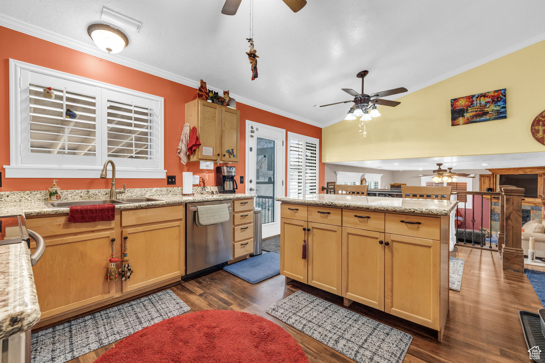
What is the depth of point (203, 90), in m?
3.223
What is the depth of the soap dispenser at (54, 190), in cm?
226.2
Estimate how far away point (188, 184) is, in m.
3.152
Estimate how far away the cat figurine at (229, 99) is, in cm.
355.9
